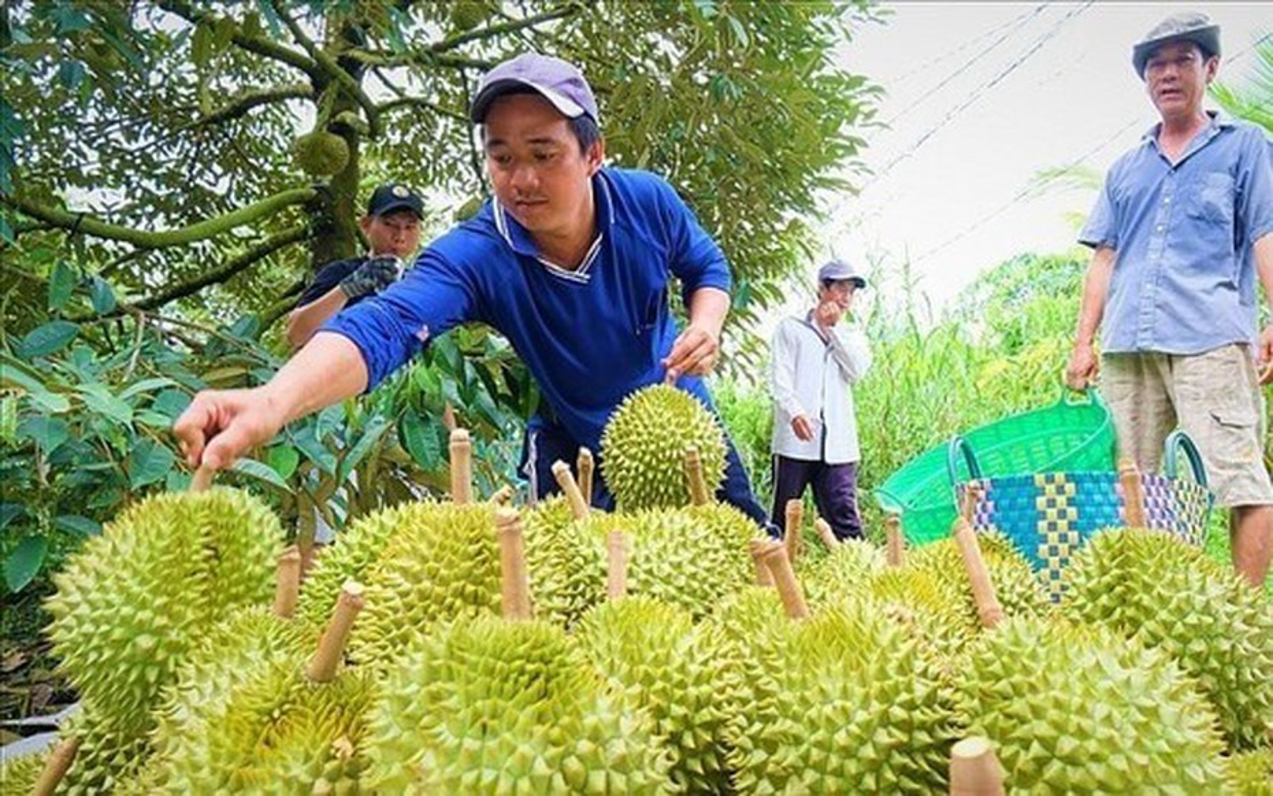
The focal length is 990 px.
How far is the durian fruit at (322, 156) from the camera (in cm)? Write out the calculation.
Opposite edges: (294, 153), (351, 153)
Physical size: about 18.1 cm
Apparent size = 351 - 294 = 57 px
Depth = focal length * physical size / apparent size = 990 * 18.1 / 57 = 314.4 cm
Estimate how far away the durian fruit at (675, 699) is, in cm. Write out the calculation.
Opposite edges: (598, 603), (729, 795)
Physical size: about 14.9 cm
Apparent size = sqrt((729 - 598)^2 + (795 - 603)^2) = 232 px
Depth = focal length * physical size / apparent size = 990 * 14.9 / 232 = 63.6 cm
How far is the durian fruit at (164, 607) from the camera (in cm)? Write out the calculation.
Opposite edges: (251, 494), (66, 681)
Physical size: about 20.3 cm
Apparent size = sqrt((251 - 66)^2 + (681 - 494)^2) = 263 px
Depth = focal length * physical size / apparent size = 990 * 20.3 / 263 = 76.4 cm
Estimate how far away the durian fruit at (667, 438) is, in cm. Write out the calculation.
Opposite edges: (664, 383), (664, 508)
Physical size: about 14.7 cm
Apparent size = 508 - 383 = 125 px
Depth = focal length * physical size / apparent size = 990 * 14.7 / 125 = 116.4 cm
